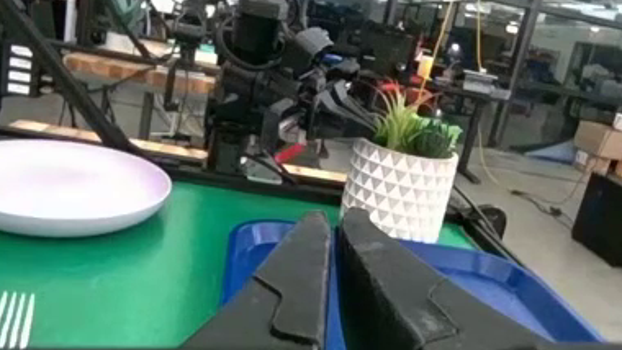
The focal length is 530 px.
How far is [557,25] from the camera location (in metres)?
4.713

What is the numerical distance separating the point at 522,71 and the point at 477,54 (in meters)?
0.533

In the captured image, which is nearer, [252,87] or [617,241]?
[252,87]

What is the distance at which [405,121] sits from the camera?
25.33 inches

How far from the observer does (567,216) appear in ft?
13.089

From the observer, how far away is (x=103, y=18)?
1.990m

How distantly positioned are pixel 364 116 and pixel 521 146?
4.778 m

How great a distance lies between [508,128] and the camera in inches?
195.34

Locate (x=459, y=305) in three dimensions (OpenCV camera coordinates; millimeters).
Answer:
(18, 16, 68)

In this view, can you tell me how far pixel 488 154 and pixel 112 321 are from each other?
4.991m

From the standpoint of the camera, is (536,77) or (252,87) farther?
(536,77)

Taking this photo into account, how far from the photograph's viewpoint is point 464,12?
4.584m

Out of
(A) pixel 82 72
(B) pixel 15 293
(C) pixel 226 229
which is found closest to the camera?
(B) pixel 15 293

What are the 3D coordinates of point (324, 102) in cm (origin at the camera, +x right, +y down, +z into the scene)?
(1.6, -8.5, 61.3)

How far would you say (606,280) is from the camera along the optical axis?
3.006 m

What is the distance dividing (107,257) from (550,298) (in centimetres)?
44.3

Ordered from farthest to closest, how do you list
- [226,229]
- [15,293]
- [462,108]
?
[462,108] > [226,229] > [15,293]

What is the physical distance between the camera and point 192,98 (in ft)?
5.438

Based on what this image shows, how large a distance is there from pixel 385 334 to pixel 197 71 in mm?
1694

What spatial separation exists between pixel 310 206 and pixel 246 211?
102 mm

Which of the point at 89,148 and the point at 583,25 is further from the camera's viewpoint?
the point at 583,25

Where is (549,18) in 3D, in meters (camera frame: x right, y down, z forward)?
(2.103, -1.384, 4.690)

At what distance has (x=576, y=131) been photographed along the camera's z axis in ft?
16.400
